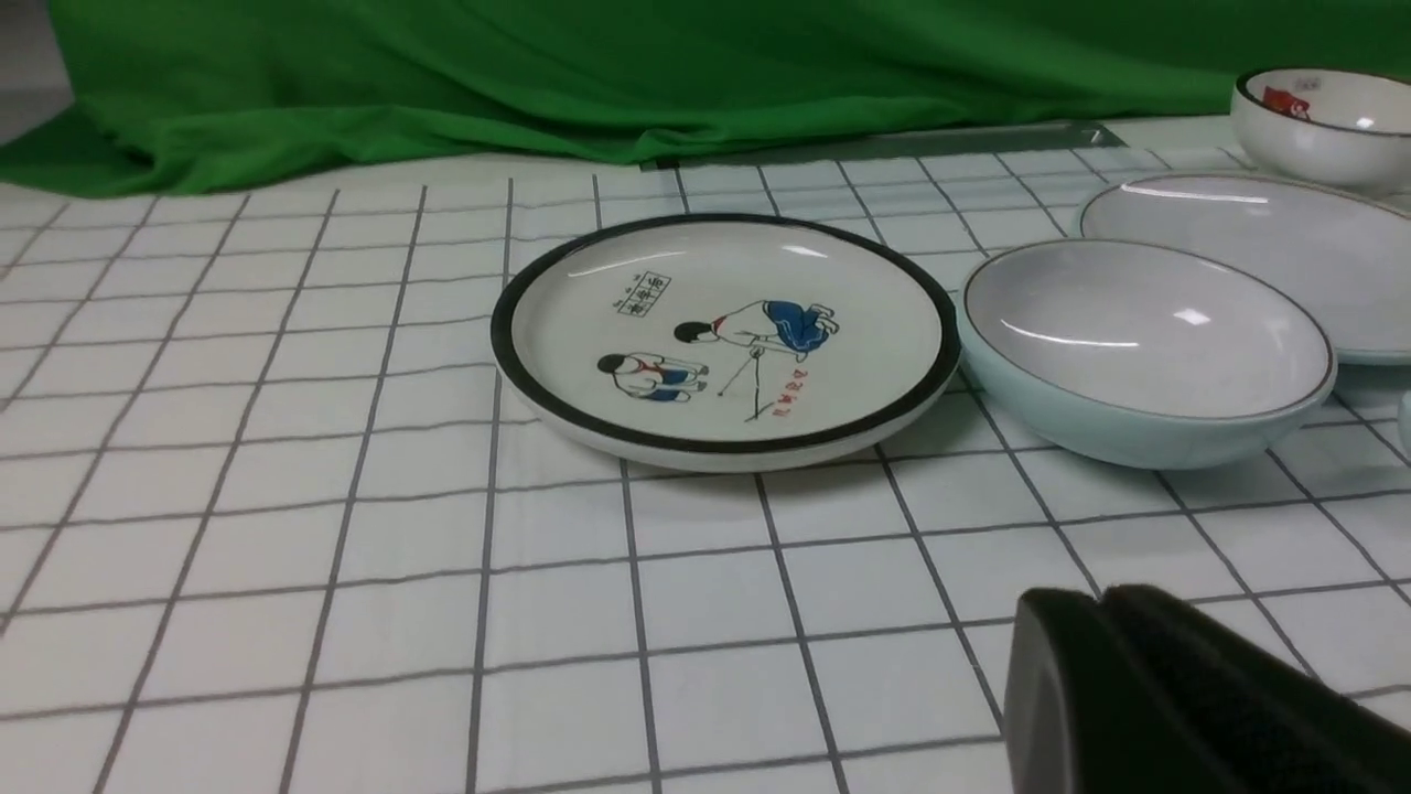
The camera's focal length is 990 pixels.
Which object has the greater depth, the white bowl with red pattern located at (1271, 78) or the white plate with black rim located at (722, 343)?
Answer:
The white bowl with red pattern is further.
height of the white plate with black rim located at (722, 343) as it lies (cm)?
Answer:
It stands 2.4 cm high.
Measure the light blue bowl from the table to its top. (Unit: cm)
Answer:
Its top is 4.0 cm up.
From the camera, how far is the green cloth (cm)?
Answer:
56.1 cm.
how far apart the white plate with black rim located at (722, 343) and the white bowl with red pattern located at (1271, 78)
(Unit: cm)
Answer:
Straight line: 38.5 cm.
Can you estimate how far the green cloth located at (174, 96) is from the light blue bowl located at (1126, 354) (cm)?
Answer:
roughly 51.9 cm
